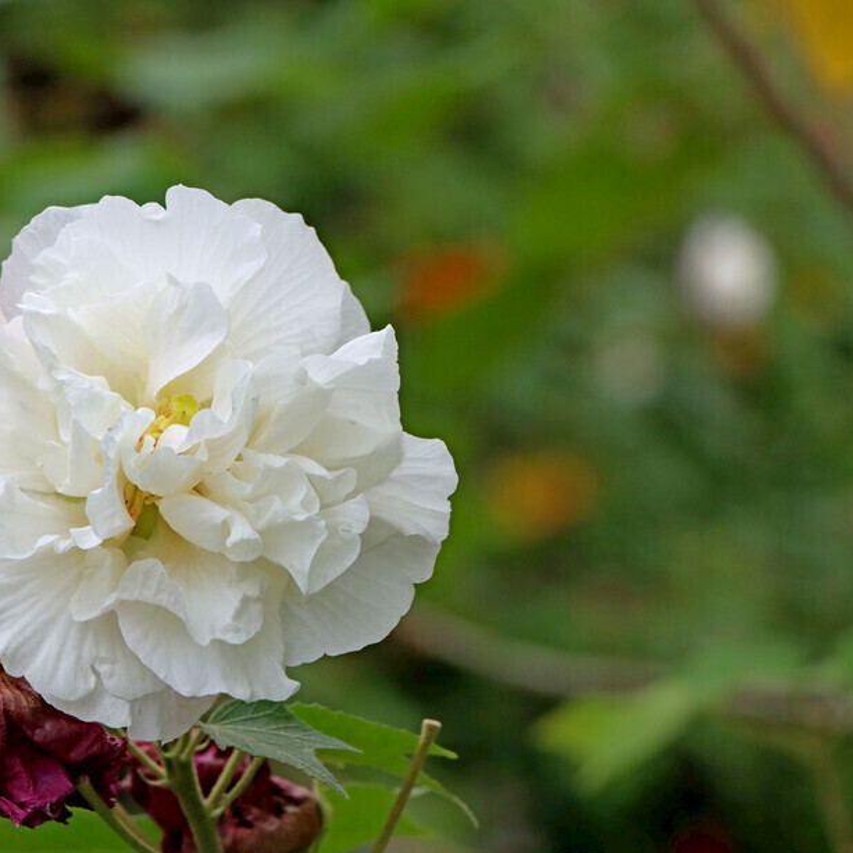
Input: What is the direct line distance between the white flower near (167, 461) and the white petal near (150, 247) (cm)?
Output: 4.7 cm.
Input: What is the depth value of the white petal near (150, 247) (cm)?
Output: 36.7 cm.
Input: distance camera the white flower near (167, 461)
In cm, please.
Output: 34.3 cm.
